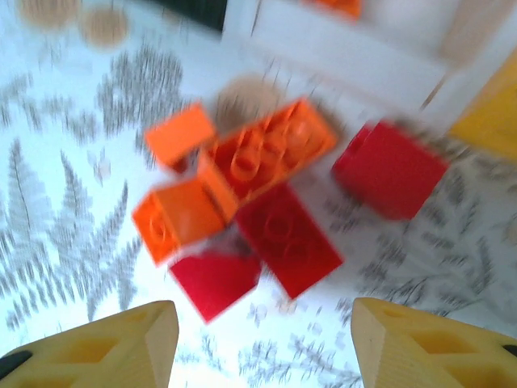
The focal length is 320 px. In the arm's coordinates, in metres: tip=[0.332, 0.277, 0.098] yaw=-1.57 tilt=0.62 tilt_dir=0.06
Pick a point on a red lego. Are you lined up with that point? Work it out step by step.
Red lego: pixel (384, 169)
Where the gripper would land if lowered straight down: (269, 286)
Offset right in the image ≈ 0.055 m
Offset up in the image ≈ 0.054 m
Image right, in the arm's axes = (cos(yaw), sin(yaw)) = (cos(-1.57), sin(-1.57)) = (0.001, -1.000)
Image up, in the arm's axes = (-sin(yaw), cos(yaw)) = (1.000, 0.001)
Move = offset right · image right + offset up · image up = 0.055 · (0.001, -1.000) + 0.054 · (1.000, 0.001) = (0.054, -0.055) m
Target = tip + move = (0.332, 0.277) + (0.054, -0.055) = (0.386, 0.222) m
Length of the move = √(0.054² + (-0.055)²) = 0.077 m
Lined up (within 0.02 m)? 0.077 ≥ 0.02, so no
